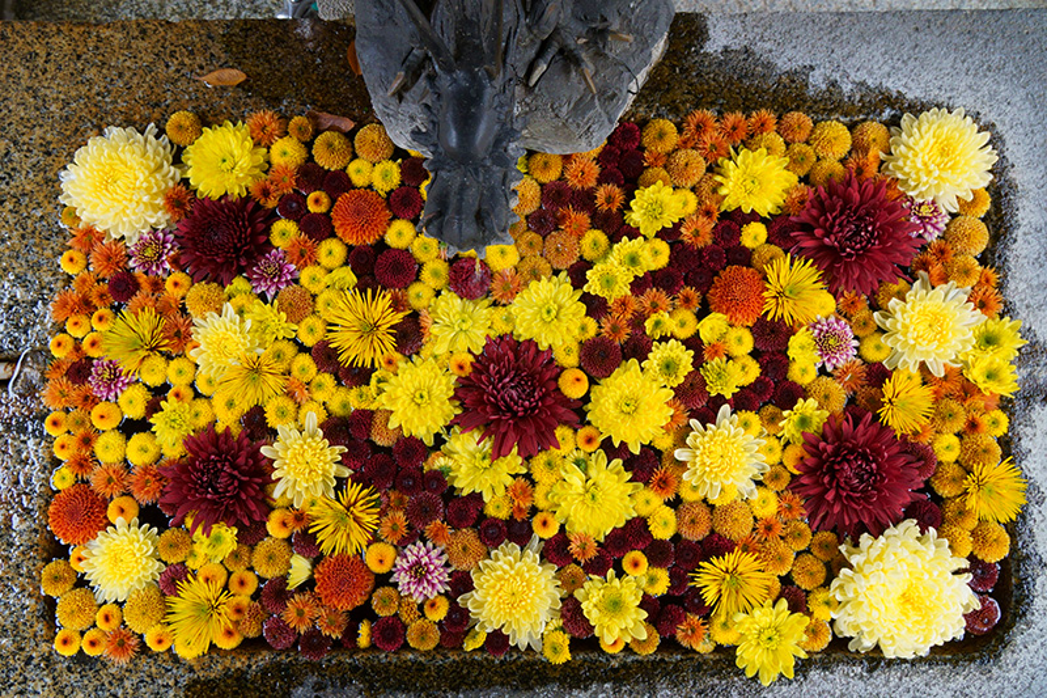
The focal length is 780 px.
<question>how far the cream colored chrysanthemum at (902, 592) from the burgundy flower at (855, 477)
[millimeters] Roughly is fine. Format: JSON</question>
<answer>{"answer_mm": 119}</answer>
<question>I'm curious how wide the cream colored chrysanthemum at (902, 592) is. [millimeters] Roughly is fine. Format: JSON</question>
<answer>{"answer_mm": 136}</answer>
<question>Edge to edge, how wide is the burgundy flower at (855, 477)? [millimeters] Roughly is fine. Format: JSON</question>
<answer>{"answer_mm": 115}</answer>
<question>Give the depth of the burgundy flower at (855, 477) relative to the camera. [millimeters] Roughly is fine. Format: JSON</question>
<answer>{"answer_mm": 745}</answer>
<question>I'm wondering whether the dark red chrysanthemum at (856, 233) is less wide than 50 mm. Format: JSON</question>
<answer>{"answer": false}</answer>
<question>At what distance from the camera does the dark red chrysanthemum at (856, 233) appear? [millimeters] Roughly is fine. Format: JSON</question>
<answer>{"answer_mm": 750}</answer>
